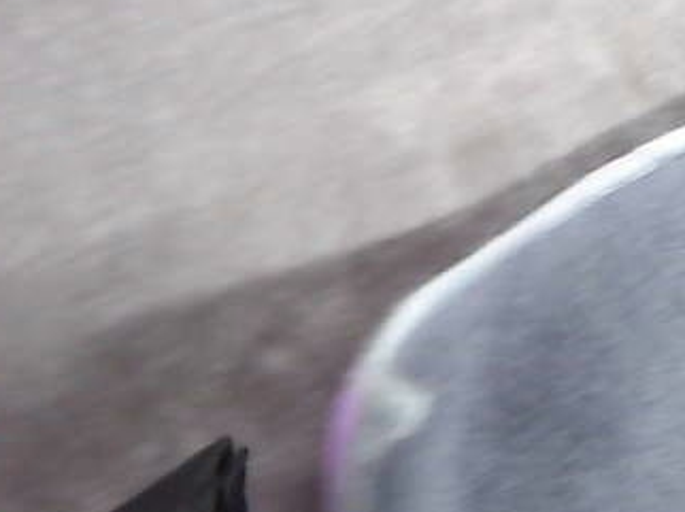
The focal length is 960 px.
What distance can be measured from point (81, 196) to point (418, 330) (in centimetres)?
6.2

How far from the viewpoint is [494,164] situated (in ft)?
0.648

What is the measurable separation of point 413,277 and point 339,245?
0.016m

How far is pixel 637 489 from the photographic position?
0.189m

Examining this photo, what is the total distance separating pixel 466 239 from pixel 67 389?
0.258ft

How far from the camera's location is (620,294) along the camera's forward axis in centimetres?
20.2

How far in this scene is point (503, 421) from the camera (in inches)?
7.08

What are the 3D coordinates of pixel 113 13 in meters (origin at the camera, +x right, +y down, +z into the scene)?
(-0.038, -0.041, 0.169)

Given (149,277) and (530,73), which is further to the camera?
(530,73)

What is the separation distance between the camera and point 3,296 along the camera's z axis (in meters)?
0.149

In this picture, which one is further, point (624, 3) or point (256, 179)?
point (624, 3)

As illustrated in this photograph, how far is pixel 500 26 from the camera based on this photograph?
8.26 inches

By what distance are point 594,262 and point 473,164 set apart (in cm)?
3.5

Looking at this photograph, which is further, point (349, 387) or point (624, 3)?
point (624, 3)

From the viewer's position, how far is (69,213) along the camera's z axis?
15.6 cm

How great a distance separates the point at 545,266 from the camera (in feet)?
0.641

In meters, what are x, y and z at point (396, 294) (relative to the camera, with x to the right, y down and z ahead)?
(0.010, 0.007, 0.178)

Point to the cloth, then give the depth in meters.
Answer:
(683, 326), 0.209 meters
